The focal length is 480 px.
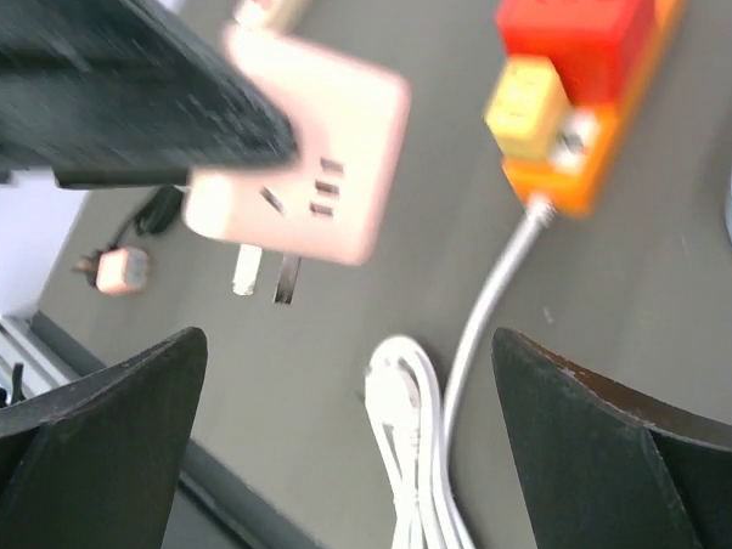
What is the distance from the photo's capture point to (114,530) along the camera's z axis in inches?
3.66

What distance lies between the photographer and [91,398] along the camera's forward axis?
8.9 cm

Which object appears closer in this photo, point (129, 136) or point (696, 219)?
point (129, 136)

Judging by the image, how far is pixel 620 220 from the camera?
10.80 inches

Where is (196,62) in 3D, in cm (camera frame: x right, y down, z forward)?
(-4.0, -4.9, 11.0)

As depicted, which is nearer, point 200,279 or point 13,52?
point 13,52

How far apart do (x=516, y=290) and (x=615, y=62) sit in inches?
5.24

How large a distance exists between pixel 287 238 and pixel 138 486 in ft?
0.23

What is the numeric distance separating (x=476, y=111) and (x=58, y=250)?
62.2cm

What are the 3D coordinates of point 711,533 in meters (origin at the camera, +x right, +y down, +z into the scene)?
(0.044, 0.033, 0.061)

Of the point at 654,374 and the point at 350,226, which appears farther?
the point at 654,374

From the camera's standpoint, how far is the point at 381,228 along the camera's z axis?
359 mm

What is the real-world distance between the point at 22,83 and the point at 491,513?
0.918 feet

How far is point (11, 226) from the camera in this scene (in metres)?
0.62

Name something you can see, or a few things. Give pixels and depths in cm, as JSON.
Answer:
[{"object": "orange strip", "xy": [604, 162], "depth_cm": 27.5}]

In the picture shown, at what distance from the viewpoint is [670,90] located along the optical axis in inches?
11.03

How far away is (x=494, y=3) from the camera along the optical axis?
365mm

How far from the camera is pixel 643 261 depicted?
262 mm
